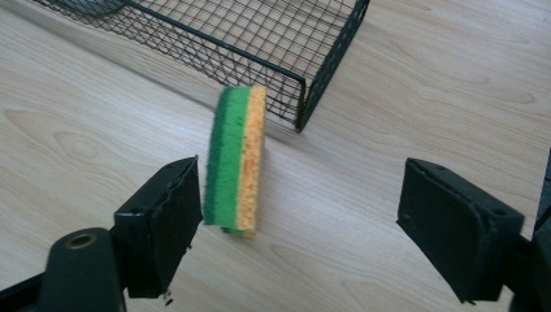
Assess if the green-and-yellow sponge seen at [235, 159] is at a larger distance from the camera than the table seen at [85, 117]. Yes or no? -> no
If I'm looking through this camera, how far away is the spot at [296, 195]? No need to be exact. Reply in plain English. -> Roughly 0.23 meters from the viewpoint.
Give me the range from the camera to the spot at [179, 284]. No need to be exact. Reply in plain English. -> 0.21 meters.
is the spot at [86, 224] further away than 0.4 meters from cam
Yes or no? -> no
I'd like the distance from the camera to the spot at [234, 178]. No need to be exact. Reply in plain English. -> Roughly 0.13 meters from the viewpoint.
How far away from the viewer does the spot at [425, 295] sit? No need to be exact. Reply in plain English. -> About 0.21 meters.
Is the separation between the spot at [335, 72] and the camera under 0.12 meters? Yes or no? -> no
